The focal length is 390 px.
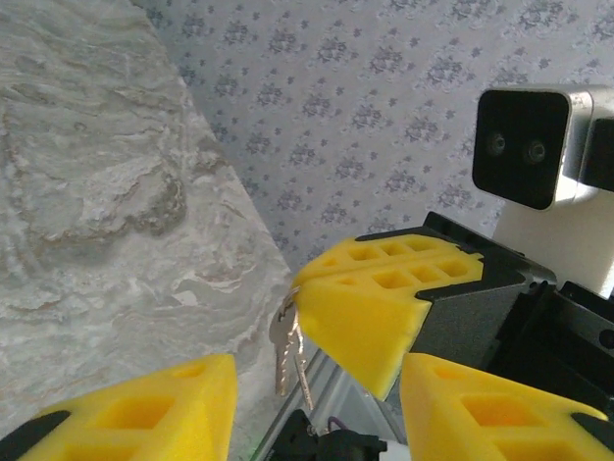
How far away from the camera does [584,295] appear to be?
0.13 m

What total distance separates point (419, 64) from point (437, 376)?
567mm

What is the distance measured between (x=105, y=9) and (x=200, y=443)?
26.06 inches

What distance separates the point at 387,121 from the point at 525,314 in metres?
0.51

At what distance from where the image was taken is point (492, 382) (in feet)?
0.24

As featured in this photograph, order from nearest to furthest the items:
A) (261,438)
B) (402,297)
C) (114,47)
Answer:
1. (402,297)
2. (261,438)
3. (114,47)

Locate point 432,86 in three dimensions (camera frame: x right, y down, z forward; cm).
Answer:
(18.3, -21.0, 55.8)

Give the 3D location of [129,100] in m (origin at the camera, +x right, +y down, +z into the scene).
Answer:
(-0.241, -0.177, 0.523)

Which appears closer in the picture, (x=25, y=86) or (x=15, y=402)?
(x=15, y=402)

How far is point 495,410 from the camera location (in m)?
0.07

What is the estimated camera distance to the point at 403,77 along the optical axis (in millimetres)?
569

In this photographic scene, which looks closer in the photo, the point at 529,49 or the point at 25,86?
the point at 25,86

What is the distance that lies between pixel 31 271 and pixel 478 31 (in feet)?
1.95

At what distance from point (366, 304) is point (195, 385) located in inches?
2.18

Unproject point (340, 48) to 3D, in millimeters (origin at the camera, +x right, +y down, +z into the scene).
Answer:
(52, -281, 590)

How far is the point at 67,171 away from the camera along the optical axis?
0.41m

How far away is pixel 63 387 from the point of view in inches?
13.00

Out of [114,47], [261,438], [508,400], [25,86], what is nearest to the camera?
[508,400]

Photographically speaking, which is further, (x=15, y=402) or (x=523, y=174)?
(x=15, y=402)

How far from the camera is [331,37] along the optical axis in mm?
591

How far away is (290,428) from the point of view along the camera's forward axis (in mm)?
515

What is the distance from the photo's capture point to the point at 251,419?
18.92 inches

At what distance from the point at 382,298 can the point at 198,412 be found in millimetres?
61
